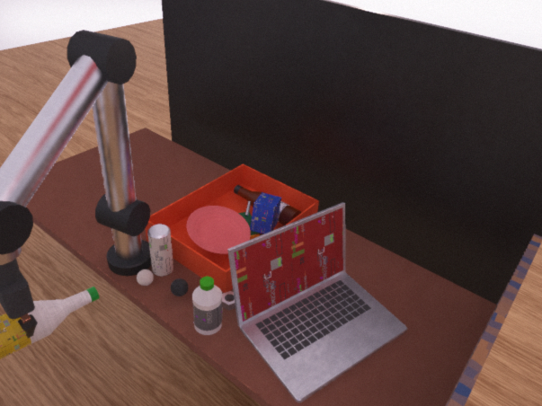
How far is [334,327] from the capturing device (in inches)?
40.67

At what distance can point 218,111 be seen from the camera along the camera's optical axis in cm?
168.8

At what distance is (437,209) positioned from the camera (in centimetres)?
128.3

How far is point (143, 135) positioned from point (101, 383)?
0.98 meters

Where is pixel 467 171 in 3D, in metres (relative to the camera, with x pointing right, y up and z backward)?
(0.517, 0.084, -1.177)

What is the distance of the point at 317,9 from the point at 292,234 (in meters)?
0.66

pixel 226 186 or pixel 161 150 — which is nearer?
pixel 226 186

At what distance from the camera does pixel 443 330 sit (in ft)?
3.48

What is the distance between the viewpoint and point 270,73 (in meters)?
1.45

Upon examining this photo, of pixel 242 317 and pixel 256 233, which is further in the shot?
pixel 256 233

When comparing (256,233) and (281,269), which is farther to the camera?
(256,233)

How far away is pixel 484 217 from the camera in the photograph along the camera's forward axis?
1.21 meters

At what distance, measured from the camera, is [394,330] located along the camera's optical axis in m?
1.04

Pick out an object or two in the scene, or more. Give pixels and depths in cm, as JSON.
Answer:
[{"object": "plate", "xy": [217, 228], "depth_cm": 124.1}, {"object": "can", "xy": [161, 250], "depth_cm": 109.1}, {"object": "bottle", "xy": [48, 319], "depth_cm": 89.5}, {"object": "box", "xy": [265, 213], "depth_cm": 122.9}]

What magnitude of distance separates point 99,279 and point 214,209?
118.8 cm

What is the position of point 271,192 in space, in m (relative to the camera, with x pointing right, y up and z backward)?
(0.003, 0.033, -1.438)

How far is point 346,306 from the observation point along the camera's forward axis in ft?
3.57

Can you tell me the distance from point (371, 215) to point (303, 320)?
52.3cm
